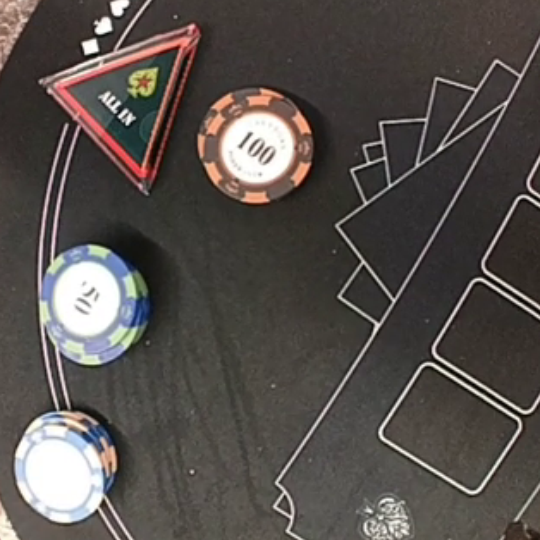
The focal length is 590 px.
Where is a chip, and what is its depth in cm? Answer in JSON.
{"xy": [253, 136], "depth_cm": 20.8}
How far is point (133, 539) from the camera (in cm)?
21.8
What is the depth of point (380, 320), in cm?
20.7
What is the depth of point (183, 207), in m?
0.221
